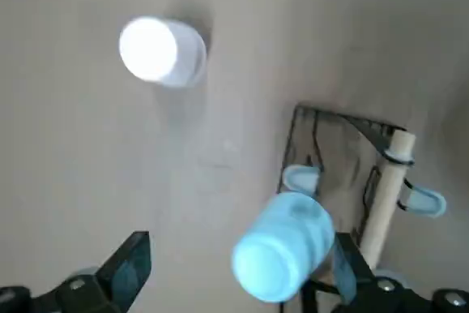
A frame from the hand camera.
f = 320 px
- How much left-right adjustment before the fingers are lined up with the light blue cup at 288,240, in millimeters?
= 24 to the right
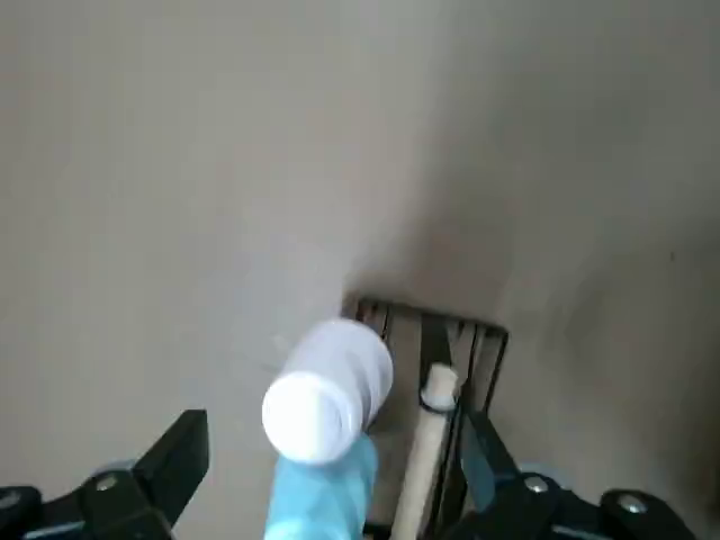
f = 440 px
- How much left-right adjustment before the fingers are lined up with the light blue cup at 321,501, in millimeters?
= 18 to the left
